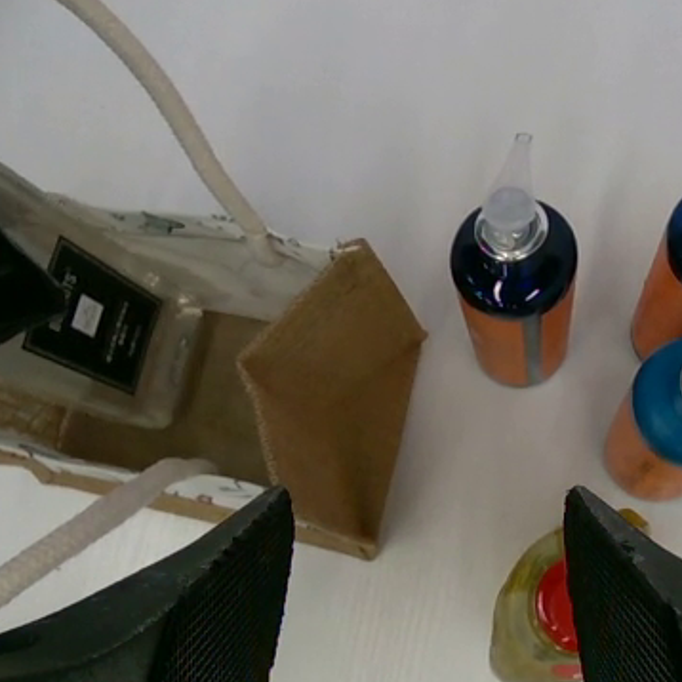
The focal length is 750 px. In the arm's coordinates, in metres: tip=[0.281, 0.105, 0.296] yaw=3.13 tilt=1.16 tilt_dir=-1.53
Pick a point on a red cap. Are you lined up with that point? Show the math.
Red cap: pixel (555, 618)
Going straight down, the gripper lands at: (489, 574)
Error right in the picture: about 0.028 m
Error up in the picture: about -0.023 m
Picture right, in the arm's axes = (cos(yaw), sin(yaw)) = (cos(3.13), sin(3.13)) = (-1.000, 0.012)
Picture up, in the arm's axes = (-sin(yaw), cos(yaw)) = (-0.012, -1.000)
Move = error right * picture right + error up * picture up = 0.028 * (-1.000, 0.012) + (-0.023) * (-0.012, -1.000) = (-0.028, 0.023) m
Goal = tip + move = (0.281, 0.105) + (-0.028, 0.023) = (0.253, 0.128) m
Length of the move = sqrt((-0.028)^2 + 0.023^2) = 0.036 m
Lined up (within 0.02 m)? 0.036 >= 0.02, so no
